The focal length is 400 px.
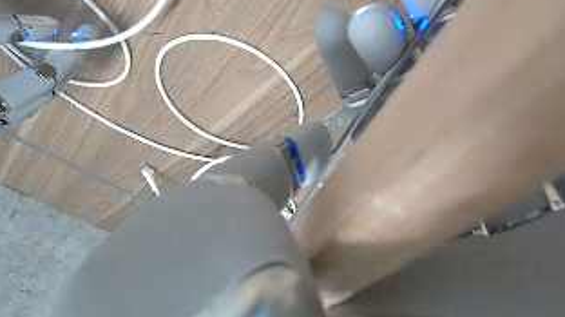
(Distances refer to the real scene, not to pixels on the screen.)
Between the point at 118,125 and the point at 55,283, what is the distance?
0.44 meters

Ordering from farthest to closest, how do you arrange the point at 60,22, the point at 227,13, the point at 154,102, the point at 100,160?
1. the point at 100,160
2. the point at 154,102
3. the point at 60,22
4. the point at 227,13

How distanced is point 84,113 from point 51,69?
231mm

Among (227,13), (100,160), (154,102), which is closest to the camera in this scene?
(227,13)

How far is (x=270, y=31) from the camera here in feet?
1.24

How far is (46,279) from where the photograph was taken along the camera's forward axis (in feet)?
2.88

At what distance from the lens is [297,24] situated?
360 millimetres

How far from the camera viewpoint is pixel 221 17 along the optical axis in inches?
15.01

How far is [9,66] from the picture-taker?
547mm

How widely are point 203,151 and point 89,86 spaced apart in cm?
14.9

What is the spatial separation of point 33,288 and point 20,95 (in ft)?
2.08

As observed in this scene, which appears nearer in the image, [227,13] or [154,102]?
[227,13]

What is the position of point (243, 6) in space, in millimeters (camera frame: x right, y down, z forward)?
(-31, -124, 363)

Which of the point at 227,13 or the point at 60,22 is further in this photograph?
the point at 60,22

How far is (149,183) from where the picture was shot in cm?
68.5

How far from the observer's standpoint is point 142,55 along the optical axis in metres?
0.46

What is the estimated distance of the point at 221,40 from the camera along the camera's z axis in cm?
40.5

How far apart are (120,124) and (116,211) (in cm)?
30.6

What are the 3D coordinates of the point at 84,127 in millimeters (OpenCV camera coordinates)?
(-263, -41, 618)

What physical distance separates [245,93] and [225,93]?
25 mm

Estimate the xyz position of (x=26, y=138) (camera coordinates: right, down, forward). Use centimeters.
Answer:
(-37.3, -3.1, 69.4)

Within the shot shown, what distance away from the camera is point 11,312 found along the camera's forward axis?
2.744ft
